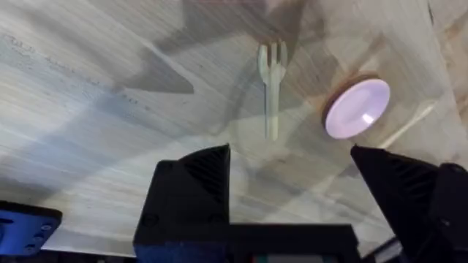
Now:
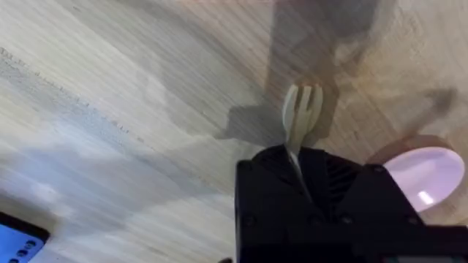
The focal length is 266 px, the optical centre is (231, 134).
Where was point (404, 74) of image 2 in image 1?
[348, 25]
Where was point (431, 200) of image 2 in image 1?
[371, 119]
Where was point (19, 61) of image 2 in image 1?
[29, 47]
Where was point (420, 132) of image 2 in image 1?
[360, 69]
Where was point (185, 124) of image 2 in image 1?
[186, 88]
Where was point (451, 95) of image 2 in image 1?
[380, 38]
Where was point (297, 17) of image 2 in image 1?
out of view
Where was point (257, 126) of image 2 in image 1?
[244, 81]
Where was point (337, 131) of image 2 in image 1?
[304, 77]
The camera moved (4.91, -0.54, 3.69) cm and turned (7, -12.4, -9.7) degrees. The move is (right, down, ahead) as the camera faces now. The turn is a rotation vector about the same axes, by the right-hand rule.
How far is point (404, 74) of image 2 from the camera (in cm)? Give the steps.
In image 1: (348, 25)
Lens distortion: small
Corrected for the turn = (348, 25) rotated by (-7, 12.4, 9.7) degrees = (435, 77)
Parallax in x = 435 - 404 = 31 px
Pixels from centre = 435 - 231 = 204 px
Depth = (focal length * move right - pixels from centre * move ahead) / parallax = (266 * 4.91 - 204 * 3.69) / 31 = (1306.06 - 752.76) / 31 = 553.3 / 31 = 17.8 cm
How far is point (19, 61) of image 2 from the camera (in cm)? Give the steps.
In image 1: (29, 47)
Lens distortion: small
Corrected for the turn = (29, 47) rotated by (-7, 12.4, 9.7) degrees = (125, 66)
Parallax in x = 125 - 19 = 106 px
Pixels from centre = 125 - 231 = -106 px
Depth = (focal length * move right - pixels from centre * move ahead) / parallax = (266 * 4.91 - (-106) * 3.69) / 106 = (1306.06 - (-391.14)) / 106 = 1697.2 / 106 = 16.0 cm
